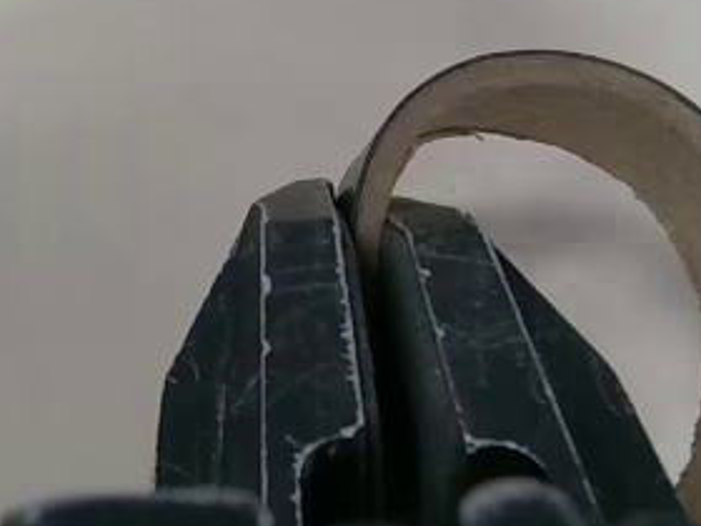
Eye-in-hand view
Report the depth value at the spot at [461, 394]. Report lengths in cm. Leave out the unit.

6.7

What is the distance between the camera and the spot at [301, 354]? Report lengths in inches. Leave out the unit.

2.7

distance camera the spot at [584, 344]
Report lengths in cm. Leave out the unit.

7.5

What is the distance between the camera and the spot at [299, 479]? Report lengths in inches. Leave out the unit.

2.4

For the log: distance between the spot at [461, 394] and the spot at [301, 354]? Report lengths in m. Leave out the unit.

0.011

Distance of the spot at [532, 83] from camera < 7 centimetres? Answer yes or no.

no

